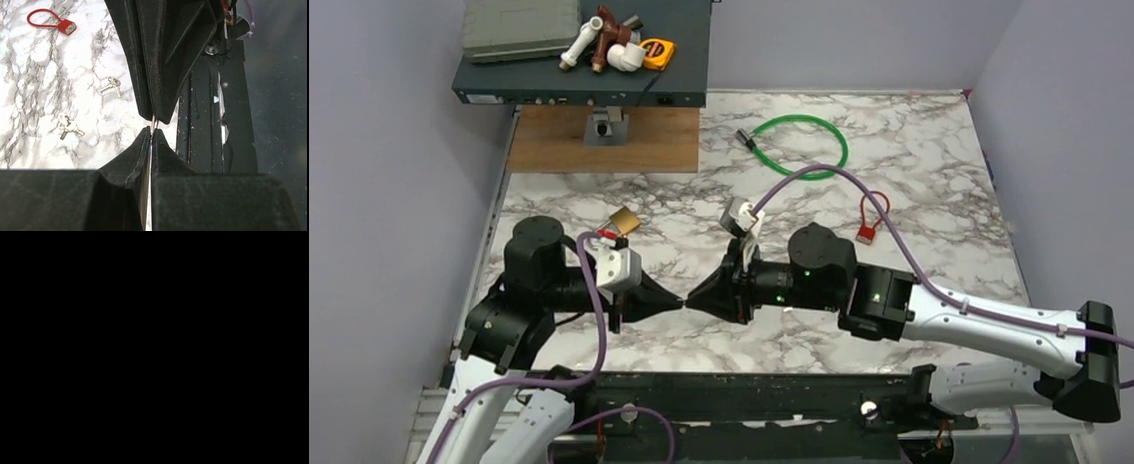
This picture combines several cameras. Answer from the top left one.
I want to know how far the key seen at 154,121 is from the camera. (Unit: inches) Reply in plain English. -> Maybe 5.6 inches.
Check whether the end effector's approach axis comes within 1 inch of the key seen at 154,121. -> Yep.
